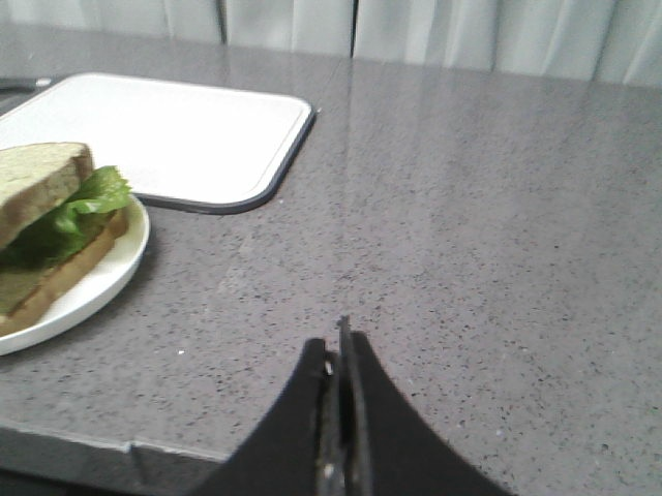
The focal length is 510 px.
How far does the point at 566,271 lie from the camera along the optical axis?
370 millimetres

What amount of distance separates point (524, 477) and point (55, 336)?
0.266 metres

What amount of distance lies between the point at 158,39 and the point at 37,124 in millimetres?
321

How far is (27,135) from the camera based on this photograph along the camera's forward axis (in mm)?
496

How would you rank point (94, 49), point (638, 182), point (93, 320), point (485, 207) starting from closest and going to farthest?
1. point (93, 320)
2. point (485, 207)
3. point (638, 182)
4. point (94, 49)

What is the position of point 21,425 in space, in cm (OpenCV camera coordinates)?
(-15.3, 9.4, 25.6)

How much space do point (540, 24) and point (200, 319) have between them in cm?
59.5

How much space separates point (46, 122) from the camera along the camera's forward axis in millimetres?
521

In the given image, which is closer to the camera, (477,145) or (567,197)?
(567,197)

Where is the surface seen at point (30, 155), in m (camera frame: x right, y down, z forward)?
(-0.200, -0.054, 0.347)

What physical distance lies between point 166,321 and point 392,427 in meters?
0.263

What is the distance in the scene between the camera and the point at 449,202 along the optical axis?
44.0 cm

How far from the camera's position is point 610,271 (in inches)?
14.65

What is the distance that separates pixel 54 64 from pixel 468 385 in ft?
2.165

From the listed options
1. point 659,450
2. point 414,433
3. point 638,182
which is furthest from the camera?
point 638,182

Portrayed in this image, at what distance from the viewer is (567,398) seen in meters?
0.281

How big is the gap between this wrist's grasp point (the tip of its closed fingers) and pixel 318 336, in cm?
19.6

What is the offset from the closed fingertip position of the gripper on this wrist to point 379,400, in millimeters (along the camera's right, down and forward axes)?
(5, -5, -32)

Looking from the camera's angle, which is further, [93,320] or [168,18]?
[168,18]

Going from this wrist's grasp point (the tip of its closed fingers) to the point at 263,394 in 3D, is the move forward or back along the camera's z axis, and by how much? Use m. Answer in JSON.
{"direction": "forward", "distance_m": 0.159}

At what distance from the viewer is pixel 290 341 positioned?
305mm

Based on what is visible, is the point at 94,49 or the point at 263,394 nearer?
the point at 263,394

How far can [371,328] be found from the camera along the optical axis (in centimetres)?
31.7

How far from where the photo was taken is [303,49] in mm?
759

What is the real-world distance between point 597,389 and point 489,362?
58 millimetres

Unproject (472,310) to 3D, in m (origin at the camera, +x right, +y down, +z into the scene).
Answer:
(0.094, 0.049, 0.334)

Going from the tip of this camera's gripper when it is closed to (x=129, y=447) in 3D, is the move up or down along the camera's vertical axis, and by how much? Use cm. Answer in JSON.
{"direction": "down", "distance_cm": 7.1}
